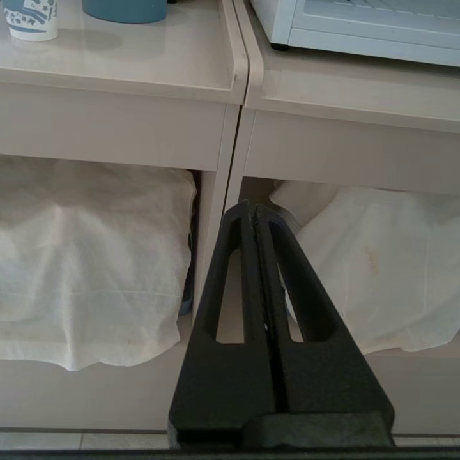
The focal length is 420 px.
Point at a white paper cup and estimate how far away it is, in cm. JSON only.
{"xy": [35, 26], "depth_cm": 45.8}
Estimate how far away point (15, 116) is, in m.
0.443
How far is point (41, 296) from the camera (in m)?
0.714
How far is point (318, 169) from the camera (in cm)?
50.7
